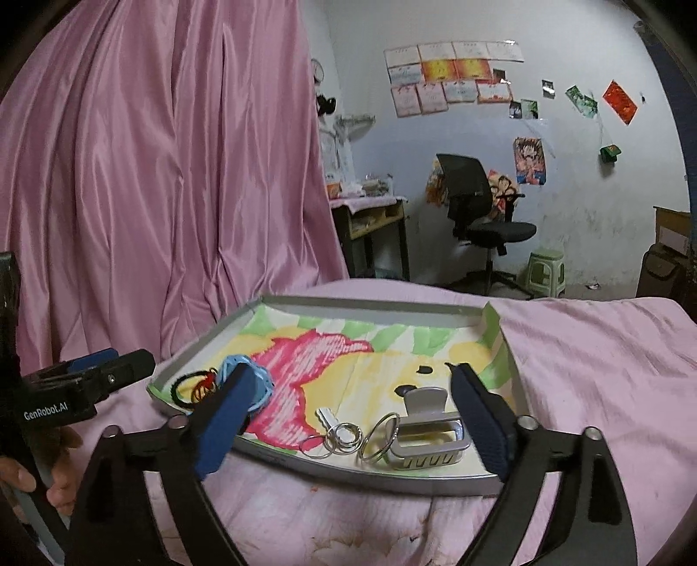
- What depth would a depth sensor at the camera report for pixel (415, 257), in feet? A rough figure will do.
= 7
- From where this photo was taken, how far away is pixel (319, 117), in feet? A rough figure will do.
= 5
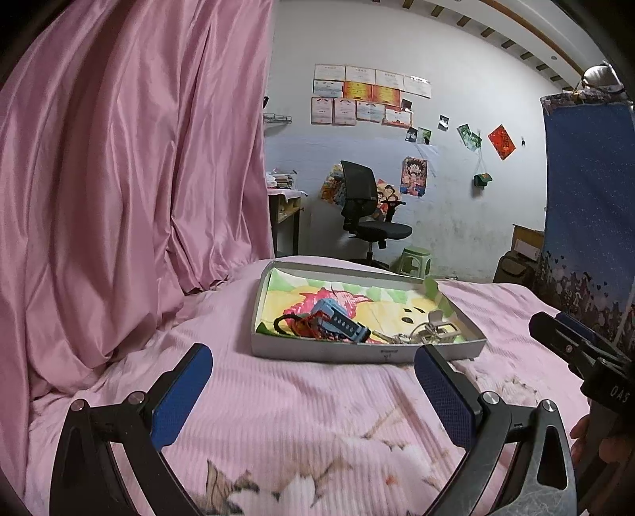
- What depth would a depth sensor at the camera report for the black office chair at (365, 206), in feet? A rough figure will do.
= 6
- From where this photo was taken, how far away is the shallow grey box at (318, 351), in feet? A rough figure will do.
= 1
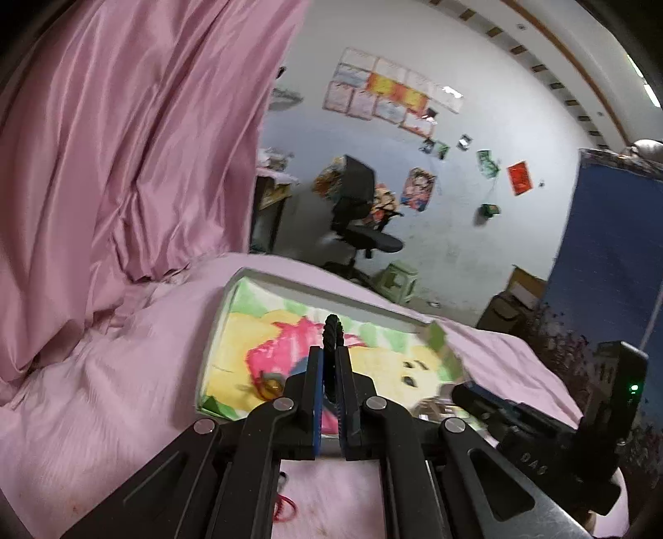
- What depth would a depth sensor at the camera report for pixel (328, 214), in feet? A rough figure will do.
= 7
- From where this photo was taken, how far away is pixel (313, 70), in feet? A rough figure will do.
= 5
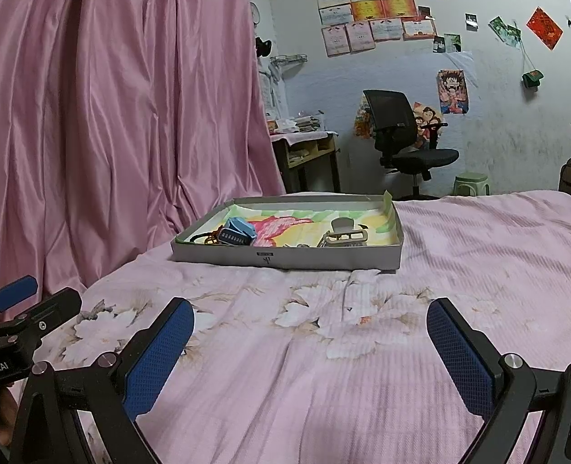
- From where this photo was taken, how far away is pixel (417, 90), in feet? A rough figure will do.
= 6
